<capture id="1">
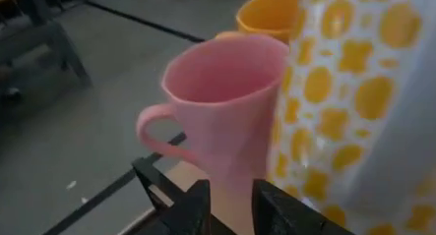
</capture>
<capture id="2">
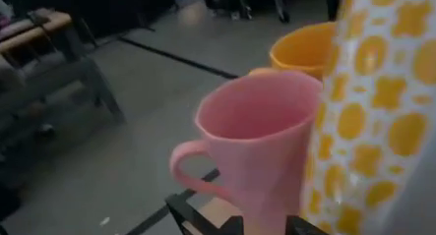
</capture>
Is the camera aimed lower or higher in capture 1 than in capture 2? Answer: lower
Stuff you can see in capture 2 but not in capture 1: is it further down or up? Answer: up
